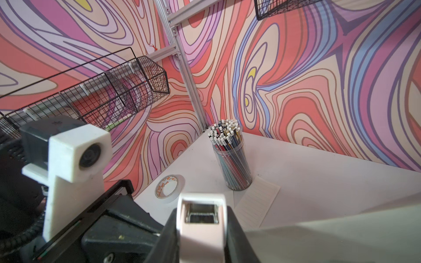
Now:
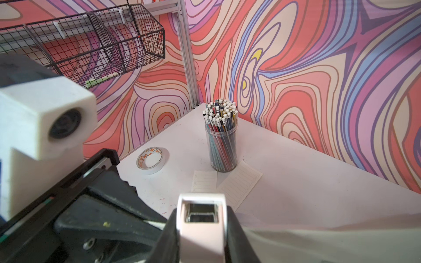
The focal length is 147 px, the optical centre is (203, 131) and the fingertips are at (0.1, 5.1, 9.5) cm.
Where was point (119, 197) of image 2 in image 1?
[131, 215]
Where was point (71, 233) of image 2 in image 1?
[94, 248]
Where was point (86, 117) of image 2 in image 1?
[104, 149]
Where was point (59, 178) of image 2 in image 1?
[86, 205]
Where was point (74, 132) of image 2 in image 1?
[96, 162]
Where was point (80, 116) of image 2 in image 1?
[100, 149]
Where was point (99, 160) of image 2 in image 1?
[117, 189]
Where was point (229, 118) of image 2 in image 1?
[232, 136]
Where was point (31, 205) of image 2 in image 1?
[65, 228]
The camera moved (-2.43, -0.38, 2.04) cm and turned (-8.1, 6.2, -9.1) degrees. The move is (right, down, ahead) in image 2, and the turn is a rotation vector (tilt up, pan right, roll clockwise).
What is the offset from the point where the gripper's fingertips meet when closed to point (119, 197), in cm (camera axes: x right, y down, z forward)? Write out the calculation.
Same point in image 1: (131, 215)
Lens distortion: small, but non-square pixels can throw off triangulation
Estimated depth ≈ 11.3 cm
Right of the camera ≈ -6.5 cm
Down from the camera ≈ 4.7 cm
Offset = (right, down, depth) − fingertips = (-6.5, 4.7, 11.3) − (0.1, 5.1, 9.5) = (-6.6, -0.4, 1.8) cm
If I closed now, would that point be between the fingertips? no
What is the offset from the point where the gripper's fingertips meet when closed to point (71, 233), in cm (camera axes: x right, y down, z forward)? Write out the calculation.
Same point in image 1: (94, 248)
Lens distortion: small, but non-square pixels can throw off triangulation
Estimated depth ≈ 9.4 cm
Right of the camera ≈ -8.4 cm
Down from the camera ≈ 6.1 cm
Offset = (right, down, depth) − fingertips = (-8.4, 6.1, 9.4) − (0.1, 5.1, 9.5) = (-8.5, 1.0, -0.1) cm
If I closed now, would that point be between the fingertips? no
